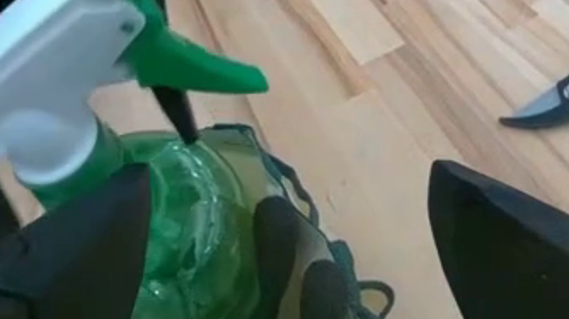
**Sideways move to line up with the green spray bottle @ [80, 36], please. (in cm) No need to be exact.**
5 centimetres left

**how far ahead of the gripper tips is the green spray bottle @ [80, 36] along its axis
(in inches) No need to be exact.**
approximately 1 inch

